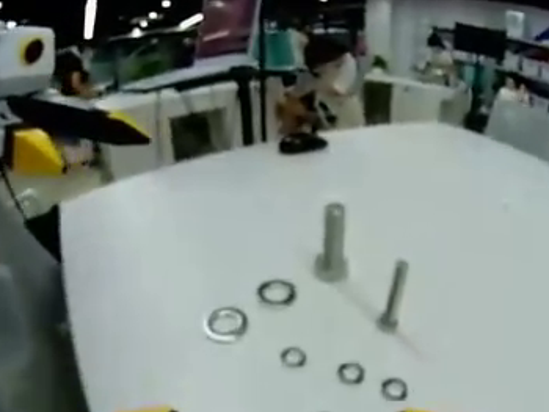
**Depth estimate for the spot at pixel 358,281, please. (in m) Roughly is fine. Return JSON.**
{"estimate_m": 0.29}

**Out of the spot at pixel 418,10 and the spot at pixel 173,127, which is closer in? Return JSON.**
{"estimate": "spot at pixel 173,127"}

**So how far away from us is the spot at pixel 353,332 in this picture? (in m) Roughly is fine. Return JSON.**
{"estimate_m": 0.23}

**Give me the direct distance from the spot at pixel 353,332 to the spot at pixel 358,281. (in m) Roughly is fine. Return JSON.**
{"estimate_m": 0.06}

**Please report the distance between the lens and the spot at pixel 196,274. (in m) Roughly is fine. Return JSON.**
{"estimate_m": 0.31}

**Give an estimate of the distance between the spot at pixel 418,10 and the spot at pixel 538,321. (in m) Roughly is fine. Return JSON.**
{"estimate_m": 4.83}

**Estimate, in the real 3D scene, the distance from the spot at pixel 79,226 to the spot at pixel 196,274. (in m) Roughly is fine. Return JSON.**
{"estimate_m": 0.24}

